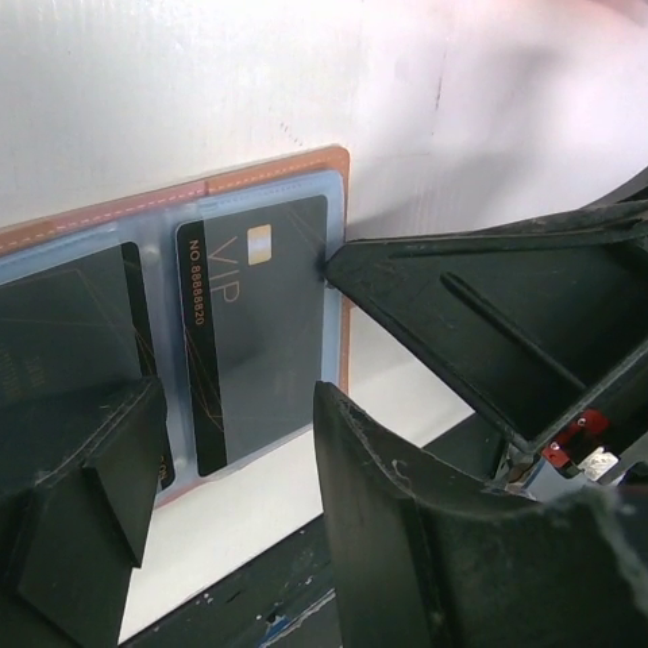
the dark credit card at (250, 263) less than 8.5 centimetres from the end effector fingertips Yes
